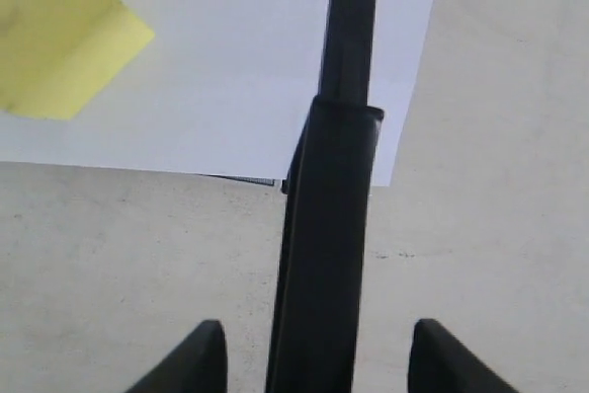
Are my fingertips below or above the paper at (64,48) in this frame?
below

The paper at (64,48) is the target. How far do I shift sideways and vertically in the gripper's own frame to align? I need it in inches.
left: 3.7 inches, then up: 2.6 inches

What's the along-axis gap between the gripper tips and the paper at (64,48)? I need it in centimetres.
approximately 9.6 centimetres

